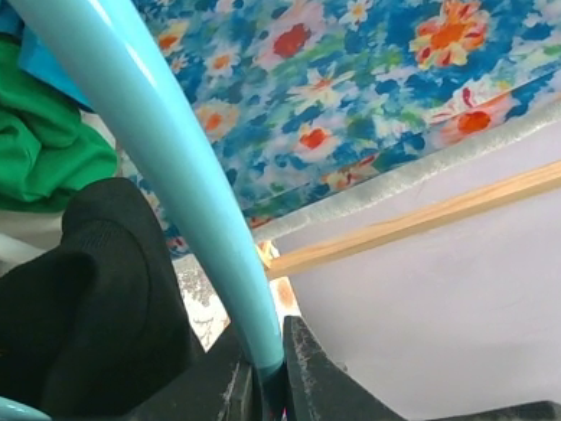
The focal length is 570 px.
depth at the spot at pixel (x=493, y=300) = 27.7 inches
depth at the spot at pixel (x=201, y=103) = 14.4 inches
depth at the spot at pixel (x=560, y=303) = 26.4 inches
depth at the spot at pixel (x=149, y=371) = 8.5 inches
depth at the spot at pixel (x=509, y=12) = 11.2 inches
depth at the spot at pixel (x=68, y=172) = 11.8 inches
